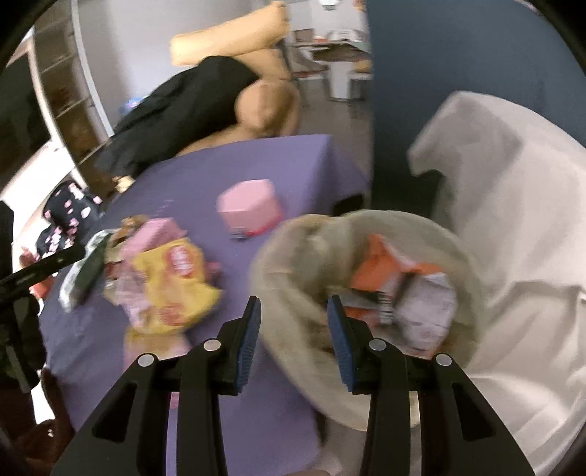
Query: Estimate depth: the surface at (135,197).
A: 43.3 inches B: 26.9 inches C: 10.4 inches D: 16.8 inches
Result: D
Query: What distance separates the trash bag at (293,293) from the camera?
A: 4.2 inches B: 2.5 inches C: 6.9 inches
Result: C
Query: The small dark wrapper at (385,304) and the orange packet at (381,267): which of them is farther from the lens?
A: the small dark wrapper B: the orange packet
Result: B
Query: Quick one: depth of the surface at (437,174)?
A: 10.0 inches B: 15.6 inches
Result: B
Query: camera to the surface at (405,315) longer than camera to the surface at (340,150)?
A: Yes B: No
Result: B
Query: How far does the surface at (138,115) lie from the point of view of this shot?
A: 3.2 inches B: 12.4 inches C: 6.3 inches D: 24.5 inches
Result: D
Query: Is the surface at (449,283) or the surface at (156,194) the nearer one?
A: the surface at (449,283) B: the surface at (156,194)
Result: A
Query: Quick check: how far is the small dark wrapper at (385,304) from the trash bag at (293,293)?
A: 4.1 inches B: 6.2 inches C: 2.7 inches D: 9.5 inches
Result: A
